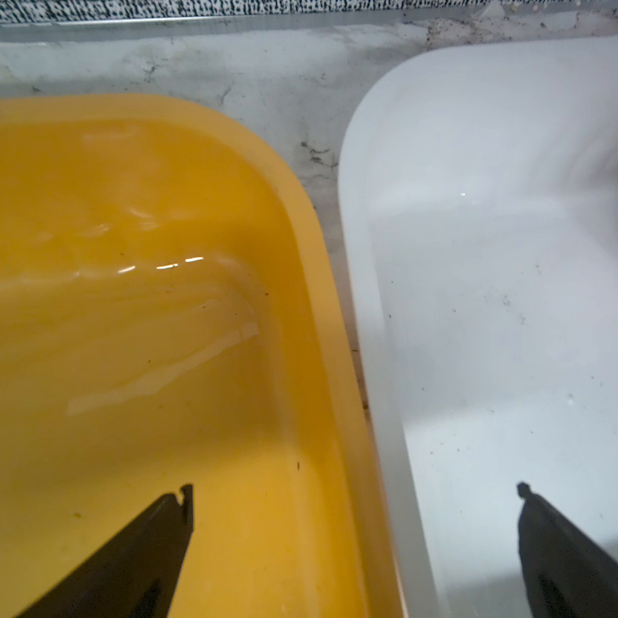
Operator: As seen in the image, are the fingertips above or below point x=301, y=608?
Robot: Above
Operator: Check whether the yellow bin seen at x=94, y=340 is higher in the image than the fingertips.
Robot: Yes
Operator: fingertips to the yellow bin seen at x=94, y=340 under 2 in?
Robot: No
